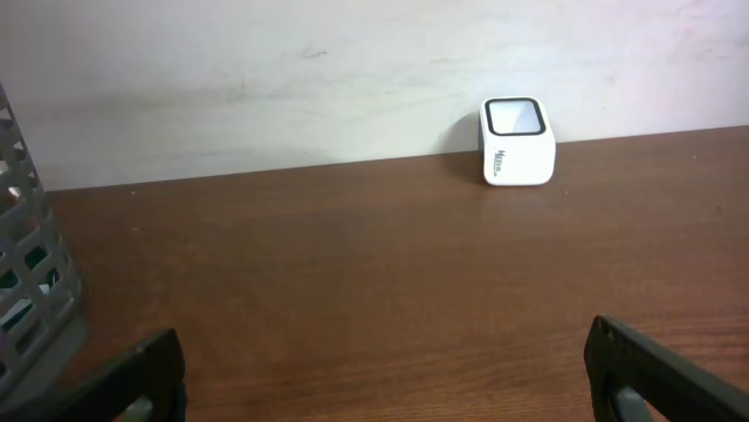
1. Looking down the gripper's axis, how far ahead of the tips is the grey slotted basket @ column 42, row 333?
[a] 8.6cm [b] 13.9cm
[b]
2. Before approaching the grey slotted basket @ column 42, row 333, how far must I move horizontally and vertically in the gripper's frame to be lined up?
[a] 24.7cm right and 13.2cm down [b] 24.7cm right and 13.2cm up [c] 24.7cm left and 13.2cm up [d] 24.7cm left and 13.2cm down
[d]
